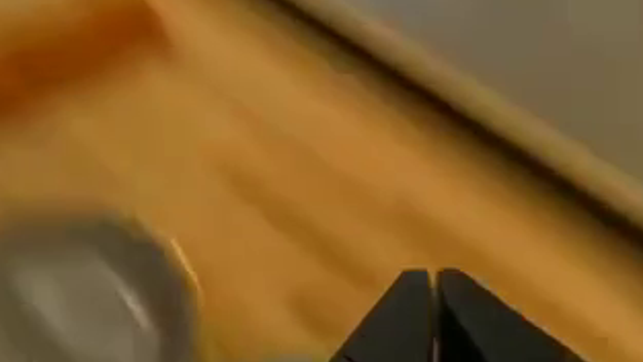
Q1. How far into the scene is the surface at [641, 303], counting from the camera?
A1. 0.440 m

Q2. Where along the depth axis is the surface at [68, 196], counting from the camera?
A2. 0.505 m

Q3. Please tell me the depth of the surface at [261, 188] as seen from the camera.
A3. 0.500 m

Q4. Could you estimate how far the surface at [584, 19] is from the camera?
A4. 1.753 m

Q5. Can you estimate how far the surface at [401, 167] is from the surface at [261, 188]?
A5. 0.105 m

Q6. Estimate the camera's range to the surface at [401, 167].
A6. 0.501 m

Q7. In this picture, how far from the camera is the surface at [604, 237]?
A7. 0.464 m

